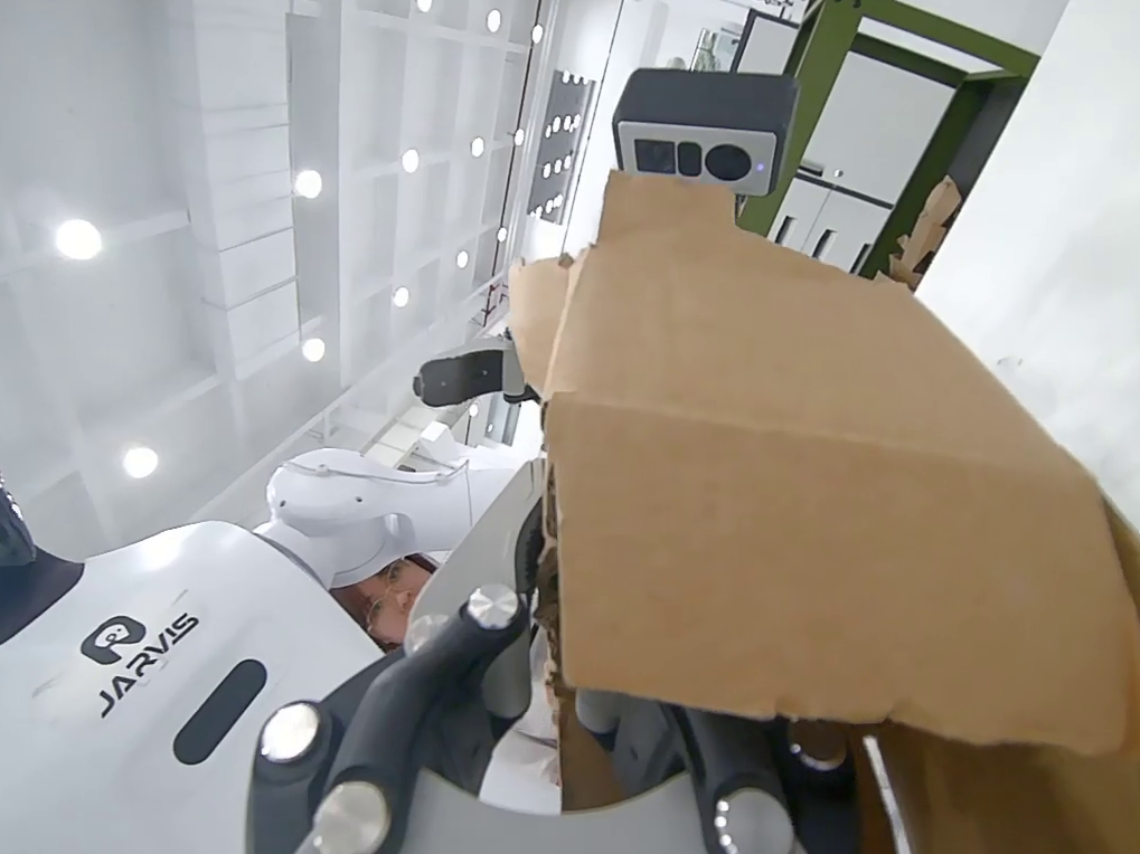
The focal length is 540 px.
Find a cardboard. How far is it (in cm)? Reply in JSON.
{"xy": [839, 527], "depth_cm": 6.6}
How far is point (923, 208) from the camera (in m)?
0.853
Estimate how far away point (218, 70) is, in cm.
328.0
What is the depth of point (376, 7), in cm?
402.1
